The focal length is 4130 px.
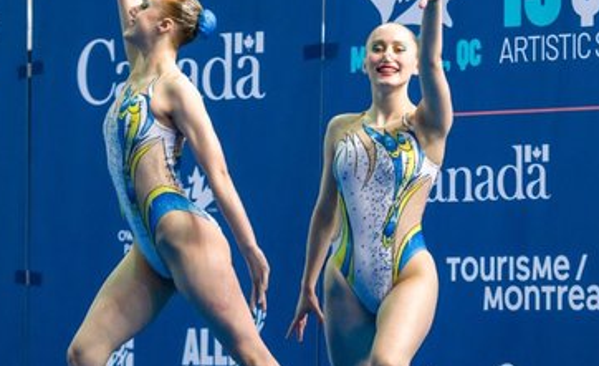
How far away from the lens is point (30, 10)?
62.0 feet

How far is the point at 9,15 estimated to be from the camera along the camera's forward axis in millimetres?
18989

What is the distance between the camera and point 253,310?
56.1 feet

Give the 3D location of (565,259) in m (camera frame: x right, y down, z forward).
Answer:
(1.06, 0.30, 16.43)

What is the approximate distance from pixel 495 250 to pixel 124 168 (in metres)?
2.65

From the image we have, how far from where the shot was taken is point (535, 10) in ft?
54.6

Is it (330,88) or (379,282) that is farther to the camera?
(330,88)

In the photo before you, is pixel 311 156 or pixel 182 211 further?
pixel 311 156

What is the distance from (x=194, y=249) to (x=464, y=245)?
287 centimetres

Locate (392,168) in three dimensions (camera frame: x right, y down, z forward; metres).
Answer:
(0.32, -0.05, 14.08)

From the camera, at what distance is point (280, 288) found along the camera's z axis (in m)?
17.5

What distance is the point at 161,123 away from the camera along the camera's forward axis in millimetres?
14363

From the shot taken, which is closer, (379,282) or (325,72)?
(379,282)

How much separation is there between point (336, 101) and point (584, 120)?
4.54 ft

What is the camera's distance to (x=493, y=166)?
16.7 m

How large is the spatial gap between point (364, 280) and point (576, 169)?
2490mm

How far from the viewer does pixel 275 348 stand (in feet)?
57.6

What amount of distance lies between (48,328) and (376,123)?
15.3 feet

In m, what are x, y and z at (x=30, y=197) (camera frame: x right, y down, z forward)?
(-1.23, 0.07, 18.80)

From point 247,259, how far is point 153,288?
774 mm

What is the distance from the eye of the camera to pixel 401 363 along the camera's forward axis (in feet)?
43.3
